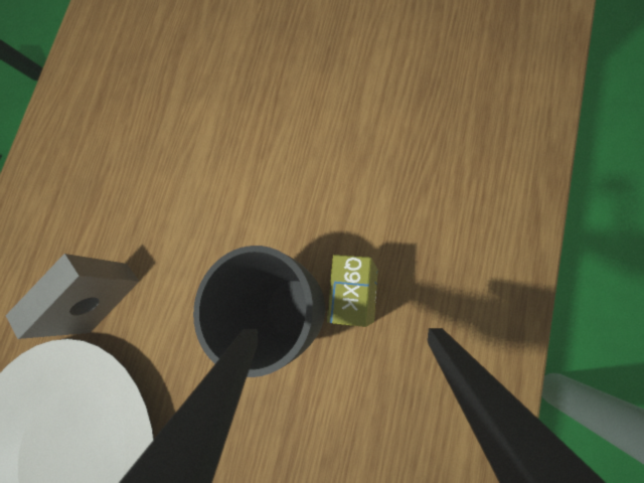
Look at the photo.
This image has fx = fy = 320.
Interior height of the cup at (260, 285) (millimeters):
87
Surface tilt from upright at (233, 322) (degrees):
7
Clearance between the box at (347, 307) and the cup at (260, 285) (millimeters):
5
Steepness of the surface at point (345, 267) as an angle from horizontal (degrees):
0
